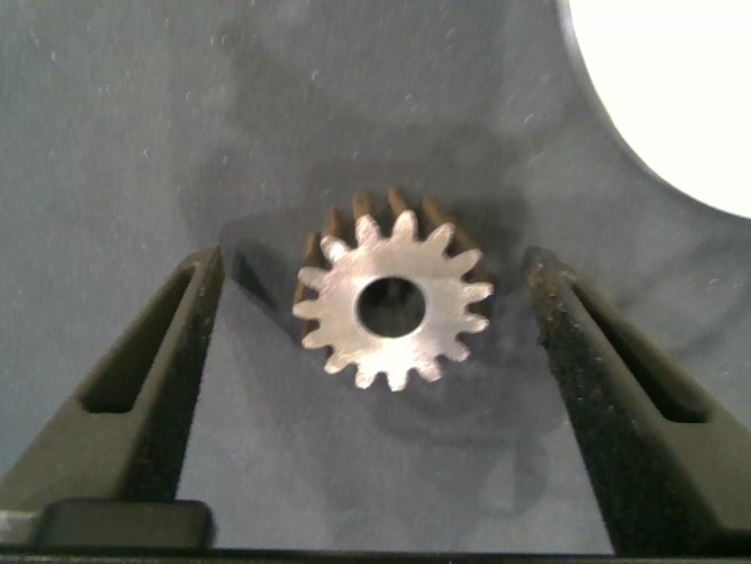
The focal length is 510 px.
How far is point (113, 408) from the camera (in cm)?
8.1
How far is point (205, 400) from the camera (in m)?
0.148
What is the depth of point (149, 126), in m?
0.118
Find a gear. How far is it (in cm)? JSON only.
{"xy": [412, 259], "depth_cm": 10.5}
